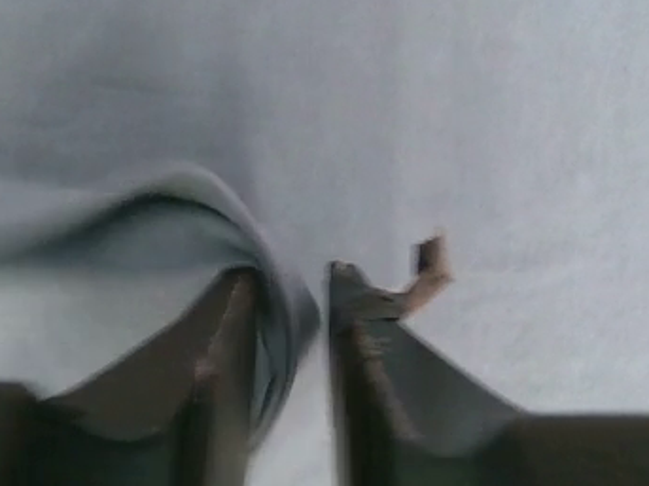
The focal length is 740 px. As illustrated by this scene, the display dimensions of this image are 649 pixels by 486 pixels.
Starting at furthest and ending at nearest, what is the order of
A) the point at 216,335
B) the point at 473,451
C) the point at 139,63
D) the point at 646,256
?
the point at 646,256, the point at 139,63, the point at 216,335, the point at 473,451

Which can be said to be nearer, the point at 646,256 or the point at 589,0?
the point at 589,0

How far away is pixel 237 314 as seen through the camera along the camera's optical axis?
0.114 meters

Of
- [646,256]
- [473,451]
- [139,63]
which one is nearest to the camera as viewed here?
[473,451]

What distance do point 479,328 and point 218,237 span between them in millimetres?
80

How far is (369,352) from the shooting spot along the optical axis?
99 millimetres

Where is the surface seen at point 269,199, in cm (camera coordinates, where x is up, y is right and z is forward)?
(1.2, -1.5, 19.8)

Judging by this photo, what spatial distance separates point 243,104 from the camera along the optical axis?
19.0 cm

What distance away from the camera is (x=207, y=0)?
0.182m

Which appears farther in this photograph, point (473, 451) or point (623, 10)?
point (623, 10)

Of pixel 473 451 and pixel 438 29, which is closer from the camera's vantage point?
pixel 473 451

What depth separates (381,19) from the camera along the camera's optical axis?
19.0 centimetres

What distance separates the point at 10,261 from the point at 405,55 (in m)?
0.115

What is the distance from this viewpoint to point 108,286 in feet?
0.636

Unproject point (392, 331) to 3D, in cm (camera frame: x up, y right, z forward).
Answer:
(-1.3, 1.0, 10.8)

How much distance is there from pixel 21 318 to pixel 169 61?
0.078 meters

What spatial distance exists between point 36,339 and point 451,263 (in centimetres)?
11.4

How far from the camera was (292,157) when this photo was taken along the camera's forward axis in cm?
19.6

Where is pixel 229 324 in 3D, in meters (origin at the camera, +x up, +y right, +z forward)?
(-0.012, -0.014, 0.108)

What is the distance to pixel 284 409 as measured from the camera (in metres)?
0.206

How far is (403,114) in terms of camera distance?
197 millimetres

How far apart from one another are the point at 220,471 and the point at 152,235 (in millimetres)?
105

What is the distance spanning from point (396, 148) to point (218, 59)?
0.173 feet
